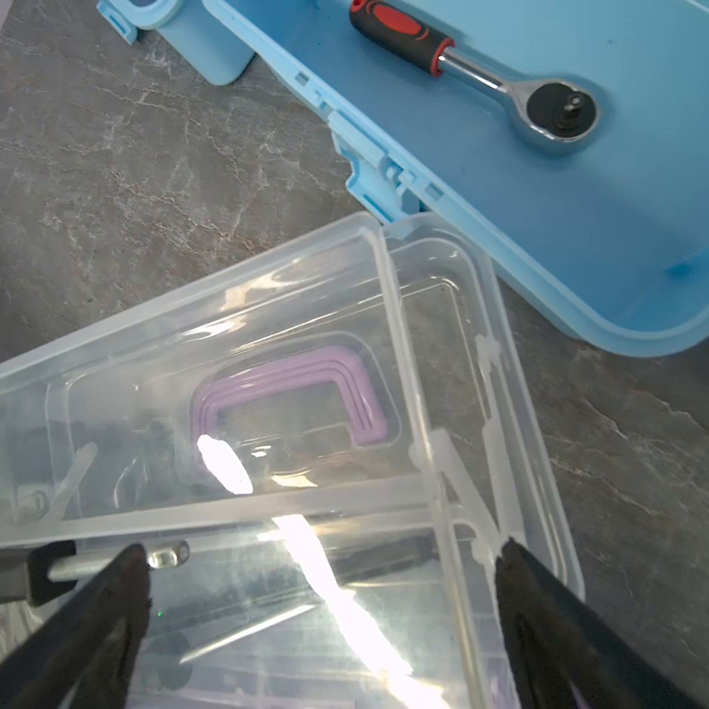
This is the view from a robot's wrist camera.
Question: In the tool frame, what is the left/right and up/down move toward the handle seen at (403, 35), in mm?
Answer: To center the handle seen at (403, 35) on the tool axis, the gripper moves 46 millimeters to the right and 132 millimeters up.

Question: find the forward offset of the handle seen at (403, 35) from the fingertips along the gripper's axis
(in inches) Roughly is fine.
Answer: Approx. 8 inches.

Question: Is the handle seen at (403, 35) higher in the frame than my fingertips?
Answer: Yes.

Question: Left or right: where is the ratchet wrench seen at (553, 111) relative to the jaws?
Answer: Right, judging by the image.

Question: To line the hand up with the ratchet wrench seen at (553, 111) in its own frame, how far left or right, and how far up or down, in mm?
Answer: The gripper should go 111 millimeters to the right and 96 millimeters up.

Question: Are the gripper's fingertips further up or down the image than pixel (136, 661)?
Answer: The gripper's fingertips are further up in the image.

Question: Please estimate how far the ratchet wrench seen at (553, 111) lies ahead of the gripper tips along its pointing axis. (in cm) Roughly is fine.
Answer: About 15 centimeters along the axis.

